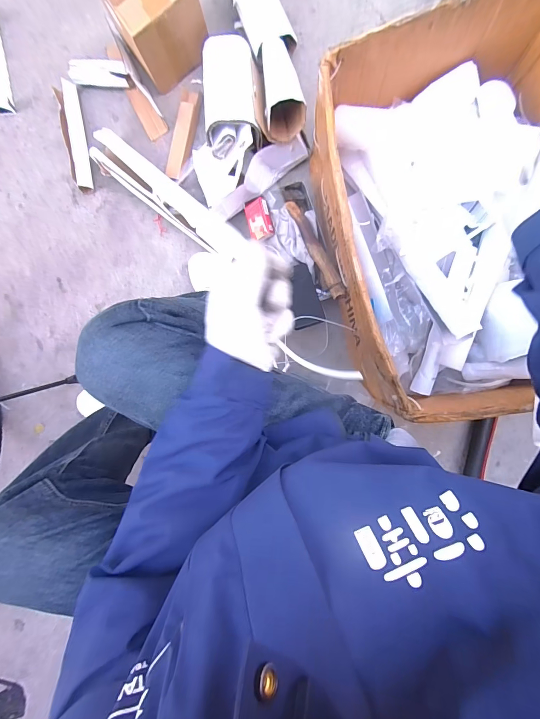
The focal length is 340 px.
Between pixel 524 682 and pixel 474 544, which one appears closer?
pixel 524 682

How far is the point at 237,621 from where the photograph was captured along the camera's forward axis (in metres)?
0.207

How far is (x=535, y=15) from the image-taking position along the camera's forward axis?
55.6 centimetres

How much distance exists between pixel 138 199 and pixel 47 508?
0.732m

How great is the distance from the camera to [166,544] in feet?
1.018

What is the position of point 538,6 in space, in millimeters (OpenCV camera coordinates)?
(433, -569, 543)

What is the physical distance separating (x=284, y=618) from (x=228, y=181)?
0.785 metres

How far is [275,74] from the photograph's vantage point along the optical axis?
0.715 m

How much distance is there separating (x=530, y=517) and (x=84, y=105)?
1.133m

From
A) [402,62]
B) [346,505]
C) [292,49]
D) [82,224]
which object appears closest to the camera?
[346,505]

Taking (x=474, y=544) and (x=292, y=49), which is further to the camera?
(x=292, y=49)

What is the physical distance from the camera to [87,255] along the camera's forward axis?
89.4 centimetres

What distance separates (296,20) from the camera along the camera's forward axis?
2.586ft

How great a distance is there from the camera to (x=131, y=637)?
0.882ft

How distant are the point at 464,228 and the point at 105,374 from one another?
2.155 ft

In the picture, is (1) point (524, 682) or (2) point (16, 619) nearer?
(1) point (524, 682)

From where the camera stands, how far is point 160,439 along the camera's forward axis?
348 mm

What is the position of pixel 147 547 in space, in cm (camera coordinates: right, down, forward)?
(-11.4, 17.5, 31.4)

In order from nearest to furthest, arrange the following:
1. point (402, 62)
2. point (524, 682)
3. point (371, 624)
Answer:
point (524, 682) → point (371, 624) → point (402, 62)

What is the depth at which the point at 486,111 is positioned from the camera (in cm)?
64.2

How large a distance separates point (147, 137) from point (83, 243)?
314 mm

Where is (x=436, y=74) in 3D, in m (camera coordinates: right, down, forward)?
(0.314, -0.540, 0.637)

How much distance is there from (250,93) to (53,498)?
0.831 meters
